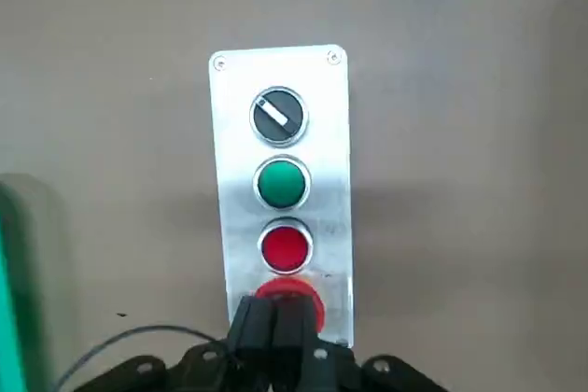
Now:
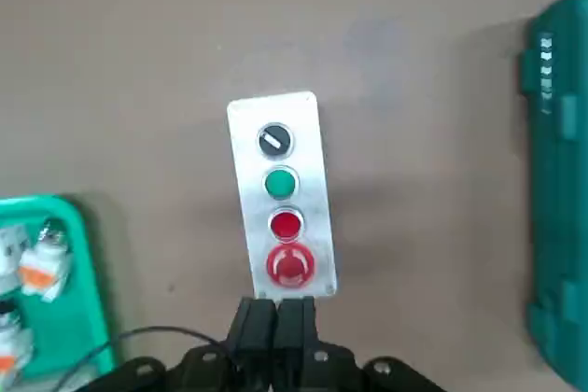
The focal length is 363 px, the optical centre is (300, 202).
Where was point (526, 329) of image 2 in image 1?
out of view
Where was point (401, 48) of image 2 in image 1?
[468, 4]
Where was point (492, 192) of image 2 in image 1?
[574, 218]
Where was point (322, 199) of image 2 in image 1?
[342, 212]
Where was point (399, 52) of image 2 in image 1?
[463, 11]
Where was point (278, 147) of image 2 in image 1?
[283, 124]
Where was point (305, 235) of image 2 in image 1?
[313, 265]
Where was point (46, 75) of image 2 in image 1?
out of view
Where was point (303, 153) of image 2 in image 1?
[320, 138]
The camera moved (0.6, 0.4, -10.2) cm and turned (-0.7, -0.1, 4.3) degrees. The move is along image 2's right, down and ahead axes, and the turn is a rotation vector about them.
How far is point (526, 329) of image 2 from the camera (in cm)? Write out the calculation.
Same point in image 1: out of view, so can't triangulate
Estimated depth: about 38.3 cm
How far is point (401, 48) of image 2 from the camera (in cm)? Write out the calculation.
Same point in image 1: (468, 4)
Lens distortion: small
With the camera's turn undone = (468, 4) rotated by (0.7, 0.1, -4.3) degrees = (454, -14)
Disparity in y = -14 - 48 = -62 px
Pixels from centre = -14 - 202 = -216 px
Depth = (focal length * move down - pixels from centre * move ahead) / disparity = (363 * 0.4 - (-216) * (-10.2)) / (-62) = (145.2 - 2203.2) / (-62) = -2058 / (-62) = 33.2 cm
